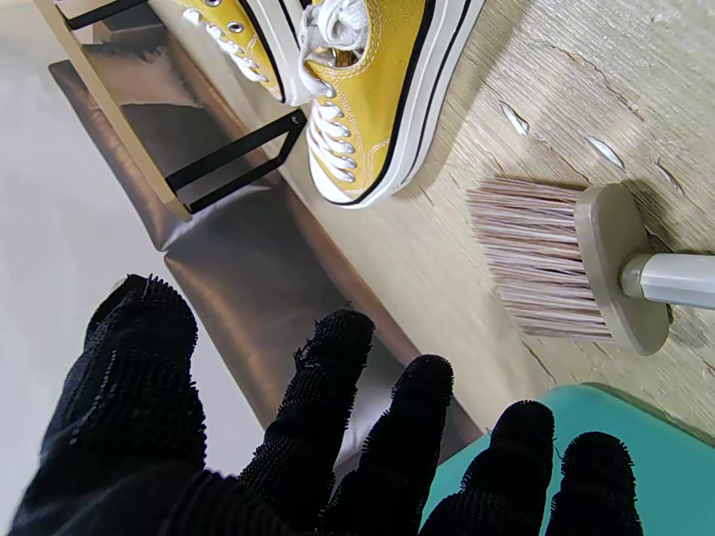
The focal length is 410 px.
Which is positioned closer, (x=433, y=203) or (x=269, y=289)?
(x=433, y=203)

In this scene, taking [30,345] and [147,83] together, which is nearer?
[30,345]

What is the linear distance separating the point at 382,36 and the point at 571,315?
145 mm

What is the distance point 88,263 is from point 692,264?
2.087 feet

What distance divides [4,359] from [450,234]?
1.871 feet

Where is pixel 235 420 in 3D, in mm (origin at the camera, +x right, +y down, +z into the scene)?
(-146, 183, 478)

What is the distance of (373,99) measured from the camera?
0.193 m

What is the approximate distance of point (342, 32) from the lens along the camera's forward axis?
0.572 feet

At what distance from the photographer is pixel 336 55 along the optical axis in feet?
0.607

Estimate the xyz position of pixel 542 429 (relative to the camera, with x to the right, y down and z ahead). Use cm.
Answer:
(5.3, 4.6, 11.5)

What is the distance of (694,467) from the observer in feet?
0.570

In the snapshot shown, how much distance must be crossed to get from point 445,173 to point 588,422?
6.30 inches

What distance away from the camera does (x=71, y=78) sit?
0.653 metres

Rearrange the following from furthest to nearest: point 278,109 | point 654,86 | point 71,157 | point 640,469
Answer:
point 71,157, point 278,109, point 640,469, point 654,86

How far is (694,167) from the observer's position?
0.436 feet

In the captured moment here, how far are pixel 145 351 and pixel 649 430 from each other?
22.6 cm

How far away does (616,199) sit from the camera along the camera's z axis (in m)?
0.149

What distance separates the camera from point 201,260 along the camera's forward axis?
55.8cm

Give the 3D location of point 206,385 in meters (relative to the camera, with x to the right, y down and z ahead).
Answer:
(-0.186, 0.146, 0.494)

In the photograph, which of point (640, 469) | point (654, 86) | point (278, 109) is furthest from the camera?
point (278, 109)

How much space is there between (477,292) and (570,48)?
18.1 centimetres

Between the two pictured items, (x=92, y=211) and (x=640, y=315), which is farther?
(x=92, y=211)

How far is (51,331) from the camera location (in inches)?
20.28
